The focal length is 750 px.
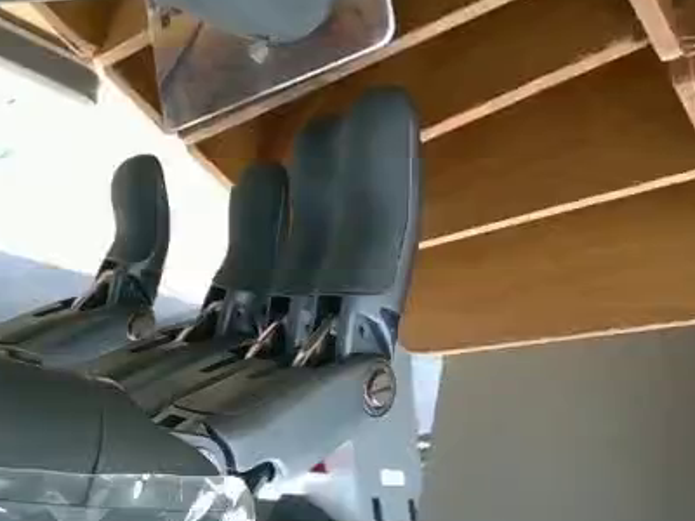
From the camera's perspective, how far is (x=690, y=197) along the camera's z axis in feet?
0.534

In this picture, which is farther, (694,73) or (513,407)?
(513,407)

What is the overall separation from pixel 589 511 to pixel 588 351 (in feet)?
0.185

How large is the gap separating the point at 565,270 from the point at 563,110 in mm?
39

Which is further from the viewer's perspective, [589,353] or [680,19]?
[589,353]

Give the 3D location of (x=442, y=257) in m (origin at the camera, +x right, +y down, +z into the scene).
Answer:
(0.025, -0.001, 0.198)

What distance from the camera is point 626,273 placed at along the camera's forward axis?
166mm

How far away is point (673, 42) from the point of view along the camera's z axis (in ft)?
0.380

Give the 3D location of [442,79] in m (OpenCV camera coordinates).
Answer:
(0.018, -0.035, 0.144)

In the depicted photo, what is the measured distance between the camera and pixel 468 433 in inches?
11.32

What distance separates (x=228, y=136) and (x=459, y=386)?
0.166 metres

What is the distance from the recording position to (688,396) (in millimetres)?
242

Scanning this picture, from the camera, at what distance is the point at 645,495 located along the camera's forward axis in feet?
0.772

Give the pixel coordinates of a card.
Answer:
(360,0)

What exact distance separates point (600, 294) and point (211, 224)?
14.12 inches

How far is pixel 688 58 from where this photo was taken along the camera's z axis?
0.391 feet

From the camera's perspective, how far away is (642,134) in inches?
5.66
